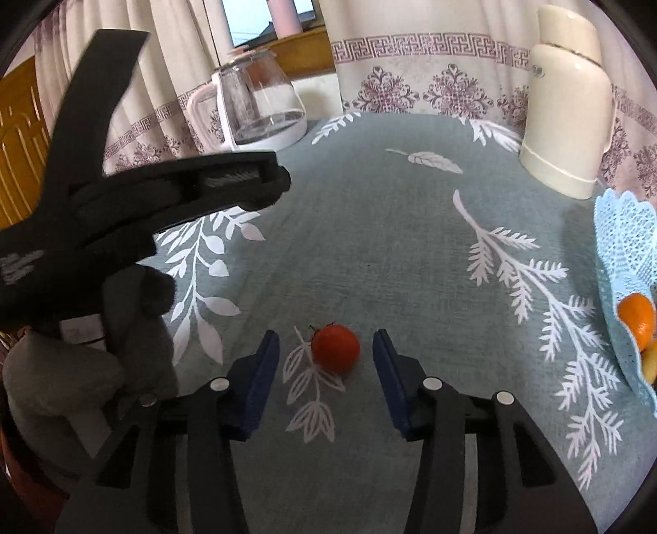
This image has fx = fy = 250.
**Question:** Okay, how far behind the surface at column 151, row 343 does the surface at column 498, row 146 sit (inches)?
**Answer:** approximately 7.7 in

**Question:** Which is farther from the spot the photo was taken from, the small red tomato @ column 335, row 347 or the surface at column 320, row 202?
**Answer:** the surface at column 320, row 202

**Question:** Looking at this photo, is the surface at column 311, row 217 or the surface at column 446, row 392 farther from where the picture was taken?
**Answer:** the surface at column 311, row 217

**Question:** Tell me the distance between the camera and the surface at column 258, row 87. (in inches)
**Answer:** approximately 13.1 in

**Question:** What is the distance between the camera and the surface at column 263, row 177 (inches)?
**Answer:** approximately 3.9 in

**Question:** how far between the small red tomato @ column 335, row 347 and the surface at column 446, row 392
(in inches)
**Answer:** approximately 2.8 in

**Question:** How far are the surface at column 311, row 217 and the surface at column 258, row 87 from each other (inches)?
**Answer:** approximately 11.5 in

